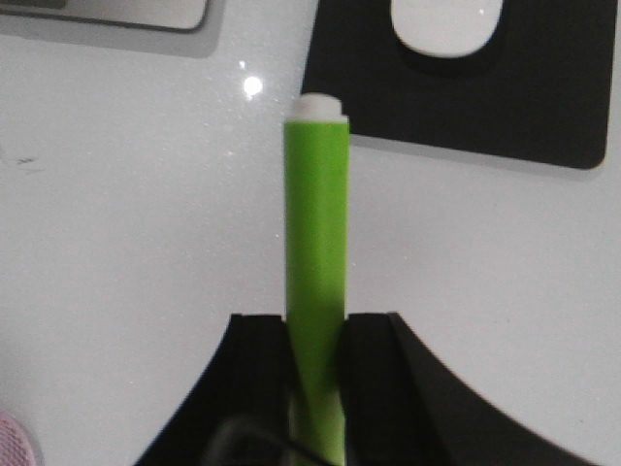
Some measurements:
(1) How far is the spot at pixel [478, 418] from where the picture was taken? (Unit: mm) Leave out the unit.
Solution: 76
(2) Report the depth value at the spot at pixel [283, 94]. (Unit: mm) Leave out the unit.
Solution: 273
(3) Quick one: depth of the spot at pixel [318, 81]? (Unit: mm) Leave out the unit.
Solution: 269
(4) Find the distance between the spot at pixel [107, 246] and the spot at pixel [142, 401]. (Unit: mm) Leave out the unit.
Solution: 85
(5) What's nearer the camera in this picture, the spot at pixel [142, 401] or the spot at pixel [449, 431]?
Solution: spot at pixel [449, 431]
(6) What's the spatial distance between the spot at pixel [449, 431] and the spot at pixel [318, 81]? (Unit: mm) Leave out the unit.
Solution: 226
